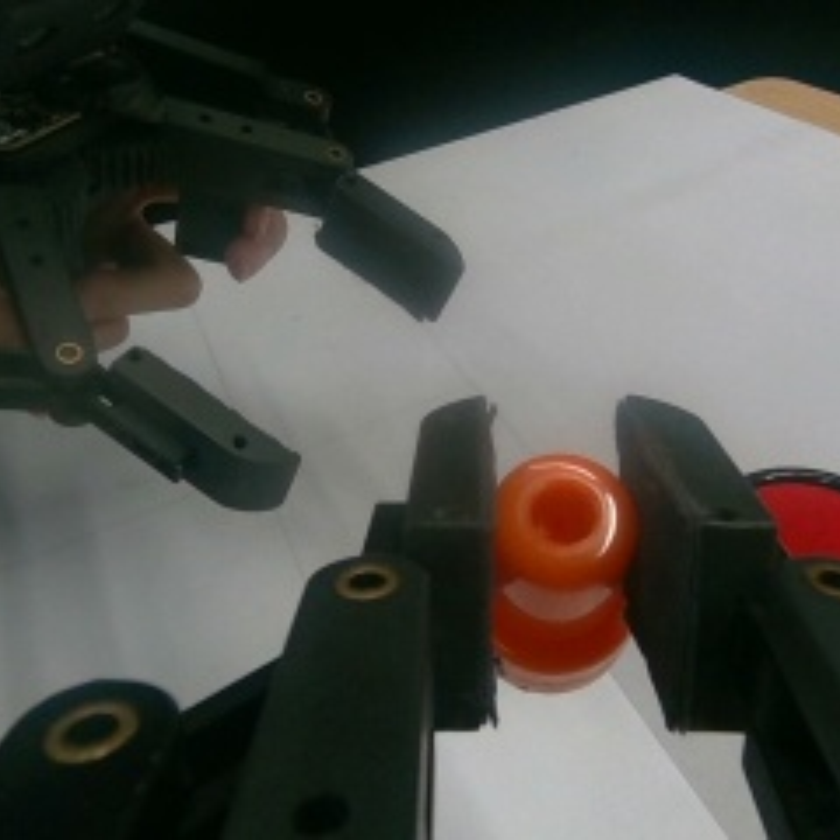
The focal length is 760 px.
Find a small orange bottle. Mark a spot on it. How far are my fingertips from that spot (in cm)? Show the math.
Where the fingertips would meet: at (548, 477), depth ~ 11.2 cm
Small orange bottle: at (565, 505), depth ~ 9.1 cm
Forward = object depth - fingertip depth = 9.1 - 11.2 = -2.1 cm
Right of the fingertips ~ 0.0 cm
Down from the fingertips ~ 0.2 cm
Total distance = sqrt(forward**2 + right**2 + down**2) = sqrt((-2.1)**2 + 0.0**2 + 0.2**2) = 2.1 cm
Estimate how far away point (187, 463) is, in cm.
15.0
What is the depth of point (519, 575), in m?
0.089
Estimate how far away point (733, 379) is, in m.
0.301
